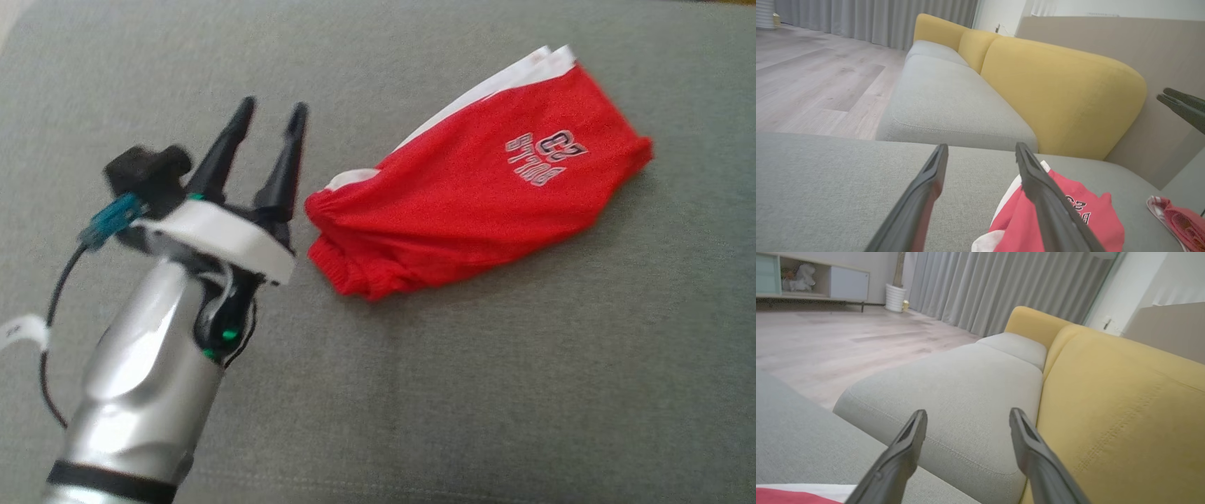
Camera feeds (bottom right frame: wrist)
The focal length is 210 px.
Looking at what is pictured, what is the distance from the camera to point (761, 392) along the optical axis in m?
0.378

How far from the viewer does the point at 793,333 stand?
1.475m

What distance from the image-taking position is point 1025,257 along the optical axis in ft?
10.575

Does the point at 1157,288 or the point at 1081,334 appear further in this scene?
the point at 1157,288

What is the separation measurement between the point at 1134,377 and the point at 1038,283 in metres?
3.294

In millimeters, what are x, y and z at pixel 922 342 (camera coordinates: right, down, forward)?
(-642, -382, 2254)

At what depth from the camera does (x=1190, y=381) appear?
0.291 metres

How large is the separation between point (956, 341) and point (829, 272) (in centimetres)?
154.3

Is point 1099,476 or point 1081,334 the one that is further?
point 1081,334

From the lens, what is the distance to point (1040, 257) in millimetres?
3166

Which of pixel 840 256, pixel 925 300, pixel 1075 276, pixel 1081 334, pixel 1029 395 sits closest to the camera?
pixel 1029 395

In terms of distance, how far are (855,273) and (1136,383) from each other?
2836mm

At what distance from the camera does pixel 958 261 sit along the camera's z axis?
3.502 metres

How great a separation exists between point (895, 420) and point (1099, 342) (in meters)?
0.665

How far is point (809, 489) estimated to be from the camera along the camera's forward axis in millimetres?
229

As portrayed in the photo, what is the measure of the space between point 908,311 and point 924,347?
1934mm

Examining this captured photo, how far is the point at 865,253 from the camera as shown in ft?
8.826

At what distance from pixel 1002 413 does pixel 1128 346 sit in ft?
1.198

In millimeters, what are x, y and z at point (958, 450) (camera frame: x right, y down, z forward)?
(-51, 171, 466)

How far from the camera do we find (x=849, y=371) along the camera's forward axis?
1243mm

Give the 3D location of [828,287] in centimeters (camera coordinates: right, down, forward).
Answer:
(-159.2, -96.4, 210.6)

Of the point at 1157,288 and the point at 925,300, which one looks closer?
the point at 1157,288

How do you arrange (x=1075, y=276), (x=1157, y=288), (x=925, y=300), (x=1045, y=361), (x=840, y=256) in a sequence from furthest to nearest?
1. (x=925, y=300)
2. (x=1075, y=276)
3. (x=840, y=256)
4. (x=1045, y=361)
5. (x=1157, y=288)
